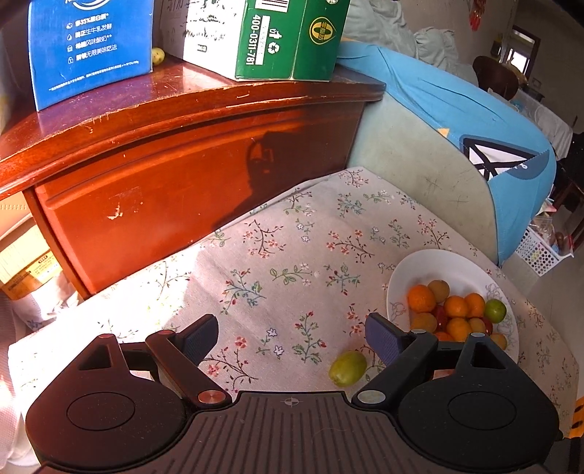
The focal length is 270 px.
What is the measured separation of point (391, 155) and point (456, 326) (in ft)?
0.955

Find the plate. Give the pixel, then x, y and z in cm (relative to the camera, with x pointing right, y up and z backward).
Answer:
(431,263), at (17.6, -1.4, -31.5)

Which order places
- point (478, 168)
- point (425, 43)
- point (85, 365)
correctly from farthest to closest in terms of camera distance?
1. point (425, 43)
2. point (478, 168)
3. point (85, 365)

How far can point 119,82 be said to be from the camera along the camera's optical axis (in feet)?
0.634

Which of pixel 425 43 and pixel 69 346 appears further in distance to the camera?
pixel 425 43

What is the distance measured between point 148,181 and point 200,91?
91mm

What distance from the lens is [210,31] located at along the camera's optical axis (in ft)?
0.641

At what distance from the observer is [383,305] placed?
278 mm

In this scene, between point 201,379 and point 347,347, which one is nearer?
point 201,379

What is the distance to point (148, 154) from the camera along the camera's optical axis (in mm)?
195

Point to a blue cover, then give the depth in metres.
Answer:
(474, 120), 0.281 metres

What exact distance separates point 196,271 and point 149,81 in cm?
19.8

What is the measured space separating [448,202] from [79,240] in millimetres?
474

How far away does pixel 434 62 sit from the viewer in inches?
29.75

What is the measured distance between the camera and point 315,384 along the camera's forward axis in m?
0.214

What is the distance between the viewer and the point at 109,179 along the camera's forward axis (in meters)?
0.181

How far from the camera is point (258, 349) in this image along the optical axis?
0.227m

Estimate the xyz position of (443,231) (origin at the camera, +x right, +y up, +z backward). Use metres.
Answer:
(0.228, 0.031, -0.367)

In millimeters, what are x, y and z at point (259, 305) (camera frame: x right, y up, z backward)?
(-32, -51, -259)
